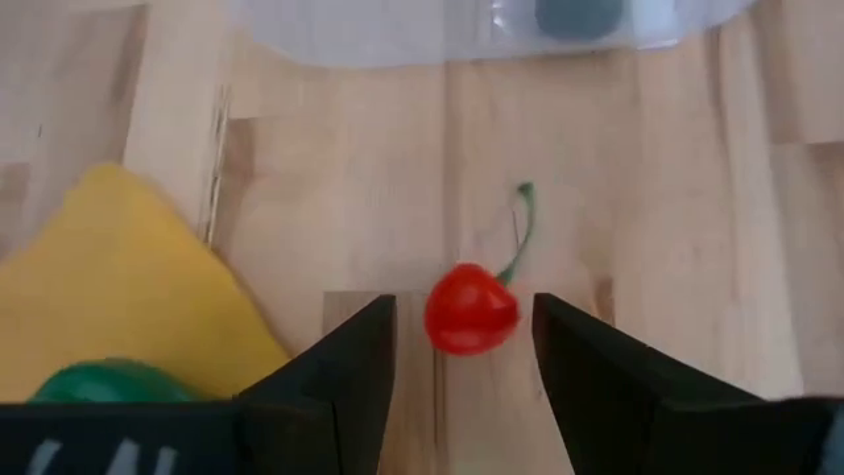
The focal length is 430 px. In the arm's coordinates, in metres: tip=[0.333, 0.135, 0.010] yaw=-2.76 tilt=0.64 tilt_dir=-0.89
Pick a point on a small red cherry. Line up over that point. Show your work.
Small red cherry: pixel (470, 313)
Going straight down, the gripper lands at: (473, 314)
Error right in the picture ≈ -0.001 m
Error up in the picture ≈ 0.000 m
Picture right, in the arm's axes = (cos(yaw), sin(yaw)) = (cos(-2.76), sin(-2.76)) = (-0.928, -0.372)
Picture up, in the arm's axes = (-sin(yaw), cos(yaw)) = (0.372, -0.928)
Move = error right × picture right + error up × picture up = -0.001 × (-0.928, -0.372) + 0.000 × (0.372, -0.928) = (0.001, 0.000) m
Goal = tip + move = (0.333, 0.135) + (0.001, 0.000) = (0.334, 0.135) m
Length of the move = √(0.001² + 0.000²) = 0.001 m
Lined up already (within 0.02 m)? 0.001 < 0.02, so yes
